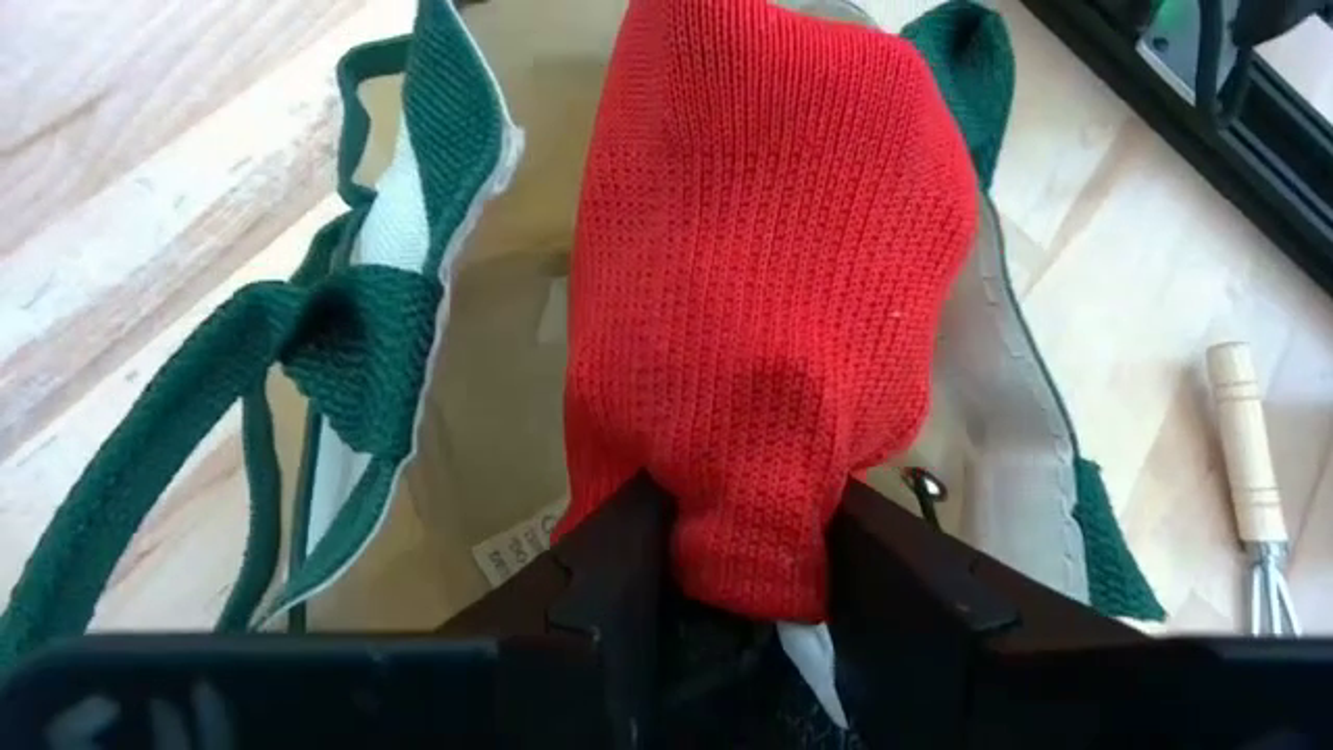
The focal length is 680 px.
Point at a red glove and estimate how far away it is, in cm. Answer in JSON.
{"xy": [761, 292], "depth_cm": 9.5}
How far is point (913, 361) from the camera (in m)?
0.10
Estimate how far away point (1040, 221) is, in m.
0.33
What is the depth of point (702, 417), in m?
0.09
